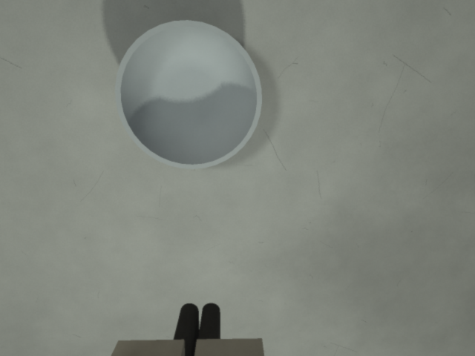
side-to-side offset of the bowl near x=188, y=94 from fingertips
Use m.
Left by 0.017 m
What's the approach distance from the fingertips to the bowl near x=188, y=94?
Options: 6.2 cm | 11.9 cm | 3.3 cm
11.9 cm
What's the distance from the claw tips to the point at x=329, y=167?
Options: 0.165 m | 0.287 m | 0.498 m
0.165 m
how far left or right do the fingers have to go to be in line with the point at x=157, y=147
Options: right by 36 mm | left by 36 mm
left by 36 mm
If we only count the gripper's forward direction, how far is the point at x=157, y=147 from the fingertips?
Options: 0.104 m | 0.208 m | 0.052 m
0.104 m
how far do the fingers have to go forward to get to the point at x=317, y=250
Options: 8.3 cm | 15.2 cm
15.2 cm
